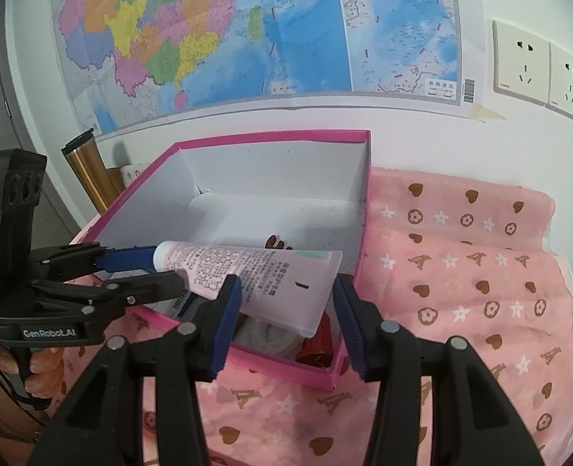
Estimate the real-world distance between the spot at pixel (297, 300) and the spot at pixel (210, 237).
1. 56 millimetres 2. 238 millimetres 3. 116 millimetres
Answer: 2. 238 millimetres
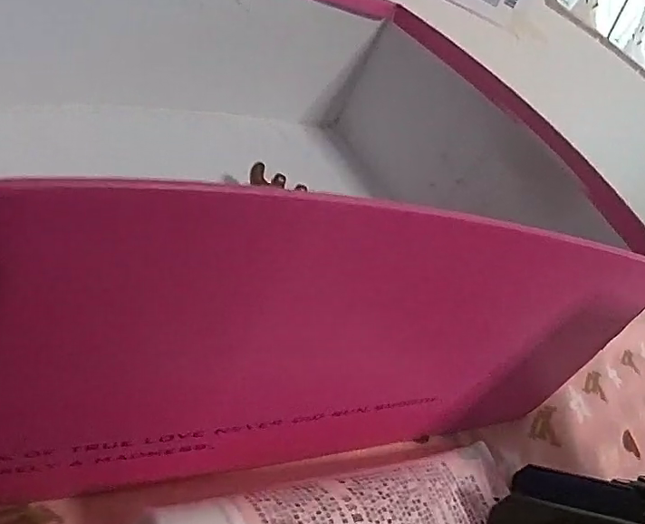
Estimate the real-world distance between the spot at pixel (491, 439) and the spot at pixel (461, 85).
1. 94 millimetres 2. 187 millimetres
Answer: 2. 187 millimetres
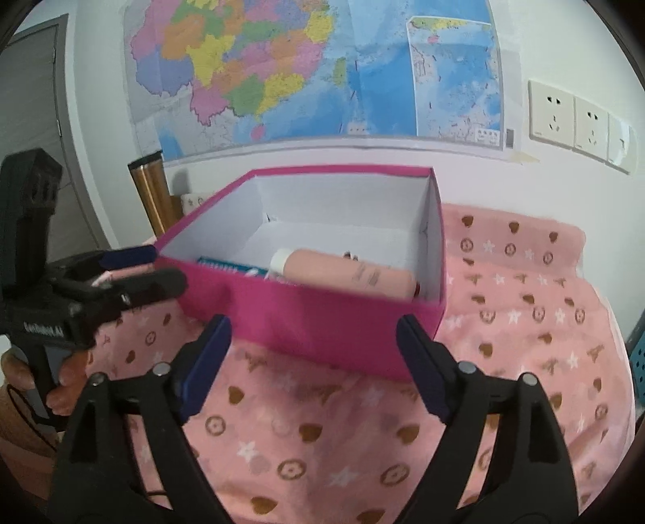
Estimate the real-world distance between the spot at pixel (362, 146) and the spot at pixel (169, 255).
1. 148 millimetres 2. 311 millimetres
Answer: 2. 311 millimetres
